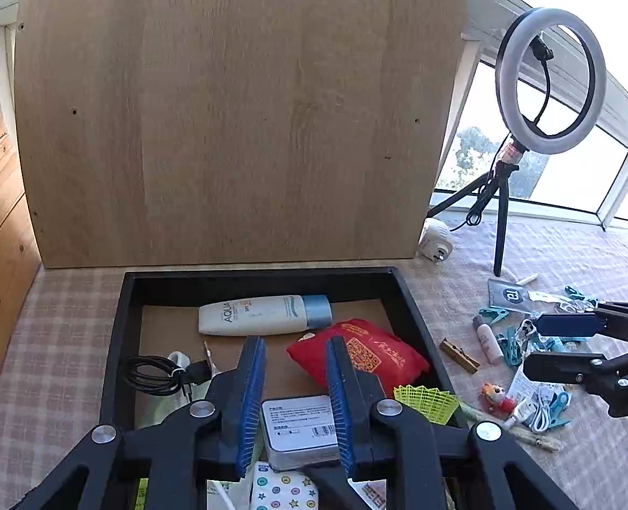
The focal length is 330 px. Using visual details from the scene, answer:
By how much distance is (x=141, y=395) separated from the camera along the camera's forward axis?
264 mm

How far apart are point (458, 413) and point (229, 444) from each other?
0.885 feet

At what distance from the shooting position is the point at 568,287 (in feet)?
1.699

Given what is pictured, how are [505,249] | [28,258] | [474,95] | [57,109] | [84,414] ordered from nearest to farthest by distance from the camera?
[84,414]
[57,109]
[28,258]
[474,95]
[505,249]

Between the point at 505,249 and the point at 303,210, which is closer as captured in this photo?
the point at 303,210

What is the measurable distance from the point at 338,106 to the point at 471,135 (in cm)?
36.9

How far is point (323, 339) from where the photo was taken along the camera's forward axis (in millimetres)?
297

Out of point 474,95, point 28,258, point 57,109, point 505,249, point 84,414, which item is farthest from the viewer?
point 505,249

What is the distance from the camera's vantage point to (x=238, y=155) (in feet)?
1.148

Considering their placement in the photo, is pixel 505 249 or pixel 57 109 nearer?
pixel 57 109

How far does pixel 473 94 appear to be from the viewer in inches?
20.18

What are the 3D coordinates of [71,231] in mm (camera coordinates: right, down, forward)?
(-306, -31, 333)

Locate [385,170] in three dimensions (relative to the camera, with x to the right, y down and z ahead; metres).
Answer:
(0.093, -0.108, 0.406)

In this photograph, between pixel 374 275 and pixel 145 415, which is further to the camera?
pixel 374 275

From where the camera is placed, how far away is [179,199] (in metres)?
0.357

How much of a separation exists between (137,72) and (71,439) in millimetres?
376

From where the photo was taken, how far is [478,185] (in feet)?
1.670

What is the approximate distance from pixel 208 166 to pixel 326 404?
277 mm

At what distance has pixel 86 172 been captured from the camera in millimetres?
305

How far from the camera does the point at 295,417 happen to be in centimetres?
24.8

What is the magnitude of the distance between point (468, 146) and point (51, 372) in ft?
2.511

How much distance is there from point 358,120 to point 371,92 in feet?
0.128

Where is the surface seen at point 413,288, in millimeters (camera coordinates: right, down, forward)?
(141, 47, 447)
